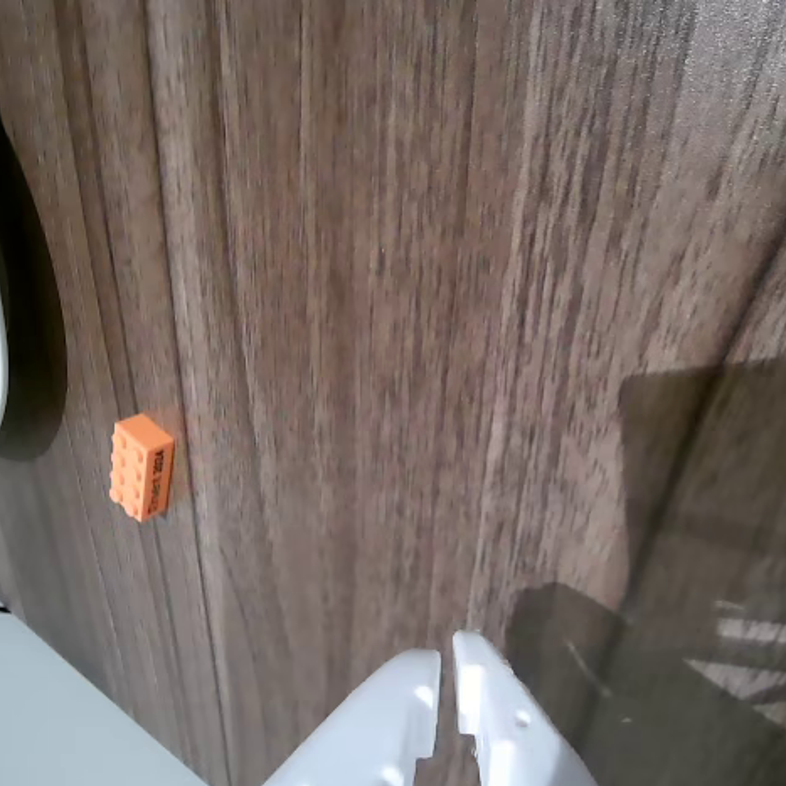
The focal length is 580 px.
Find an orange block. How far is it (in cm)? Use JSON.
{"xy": [143, 450], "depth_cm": 19.8}
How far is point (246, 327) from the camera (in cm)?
16.5
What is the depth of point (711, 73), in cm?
8.7
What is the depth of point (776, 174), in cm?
8.6
